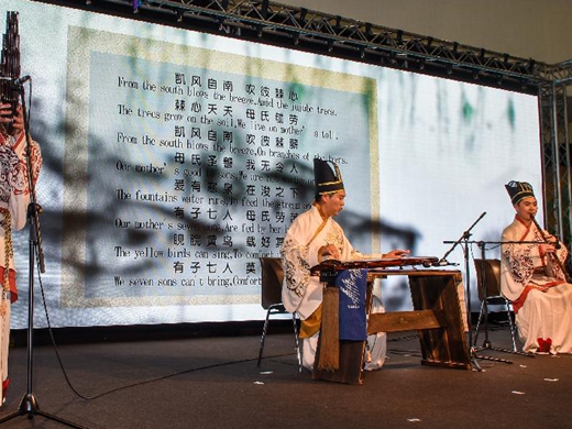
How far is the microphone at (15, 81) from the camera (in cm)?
274.6
